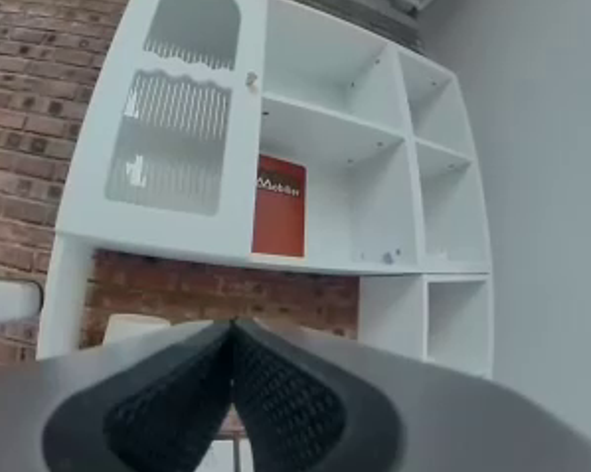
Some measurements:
distance camera to the spot at pixel (374, 50): 0.797 meters
range the spot at pixel (95, 117) to the spot at pixel (374, 50): 0.799 meters
nearer the camera, the spot at pixel (301, 338) or the spot at pixel (313, 157): The spot at pixel (301, 338)
the spot at pixel (505, 62) z distance from camera: 0.990 meters
distance from the spot at pixel (505, 62) to the spot at pixel (398, 190): 0.858 meters
